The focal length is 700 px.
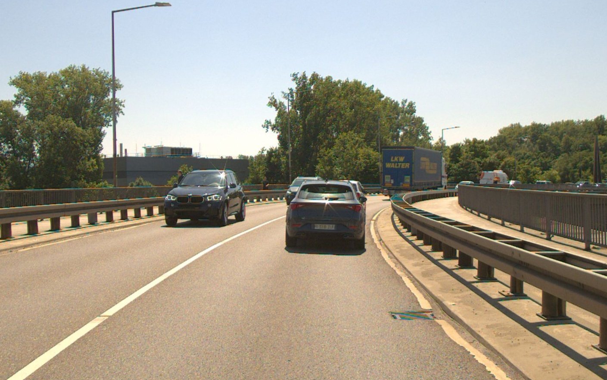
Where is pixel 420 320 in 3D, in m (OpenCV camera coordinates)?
(1.29, 1.37, 7.82)

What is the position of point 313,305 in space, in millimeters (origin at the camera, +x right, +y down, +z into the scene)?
(116, 1314, 8409)

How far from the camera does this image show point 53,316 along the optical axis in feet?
24.1

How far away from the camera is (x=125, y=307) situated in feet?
26.0

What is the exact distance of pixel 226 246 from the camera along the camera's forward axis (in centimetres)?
1558

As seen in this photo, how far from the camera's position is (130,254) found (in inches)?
531

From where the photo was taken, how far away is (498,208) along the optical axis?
68.8ft

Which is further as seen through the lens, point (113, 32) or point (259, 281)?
point (113, 32)

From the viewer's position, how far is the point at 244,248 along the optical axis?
15.2 meters

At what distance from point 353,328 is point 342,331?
0.66 feet

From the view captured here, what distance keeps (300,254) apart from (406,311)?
236 inches

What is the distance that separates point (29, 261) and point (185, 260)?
109 inches

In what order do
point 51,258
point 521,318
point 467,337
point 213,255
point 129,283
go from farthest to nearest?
1. point 213,255
2. point 51,258
3. point 129,283
4. point 521,318
5. point 467,337

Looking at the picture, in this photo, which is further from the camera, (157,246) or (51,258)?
(157,246)

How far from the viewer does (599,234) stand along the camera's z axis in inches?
500

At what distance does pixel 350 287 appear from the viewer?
9873 mm

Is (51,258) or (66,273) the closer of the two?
(66,273)

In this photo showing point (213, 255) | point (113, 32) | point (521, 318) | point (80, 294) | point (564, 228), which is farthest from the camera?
point (113, 32)

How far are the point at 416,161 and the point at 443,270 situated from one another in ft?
148

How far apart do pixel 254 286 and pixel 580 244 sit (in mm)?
7961

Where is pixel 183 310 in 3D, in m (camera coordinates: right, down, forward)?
(-1.35, 1.29, 7.84)

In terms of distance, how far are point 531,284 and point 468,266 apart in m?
4.16

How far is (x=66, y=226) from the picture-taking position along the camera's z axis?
19.9 meters
